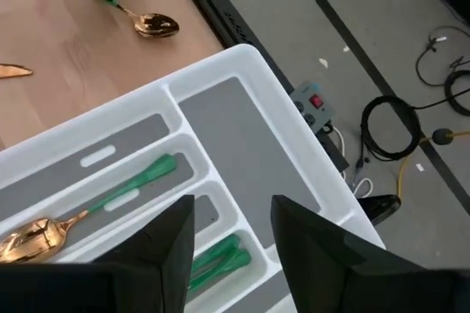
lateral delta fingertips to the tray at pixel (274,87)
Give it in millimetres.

right 72

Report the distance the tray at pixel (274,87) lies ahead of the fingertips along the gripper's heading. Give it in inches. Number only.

10.0

